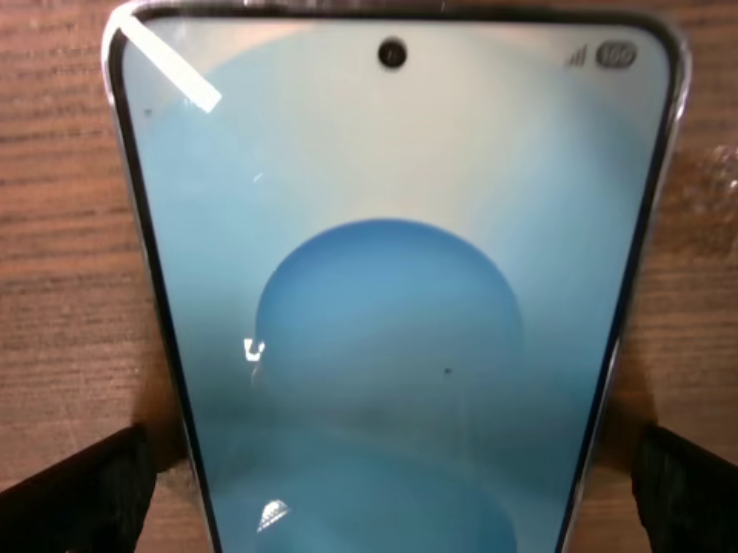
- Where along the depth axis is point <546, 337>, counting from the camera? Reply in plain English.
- The z-distance from the camera to point <546, 337> is 0.080 m.
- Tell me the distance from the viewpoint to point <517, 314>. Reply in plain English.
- In this image, the depth of point <517, 314> is roughly 0.079 m.
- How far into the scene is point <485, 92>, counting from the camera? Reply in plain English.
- Measured from the camera, point <485, 92> is 0.065 m away.
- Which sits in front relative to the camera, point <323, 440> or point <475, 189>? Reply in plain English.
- Between point <323, 440> and point <475, 189>, the one that comes first in depth is point <475, 189>.
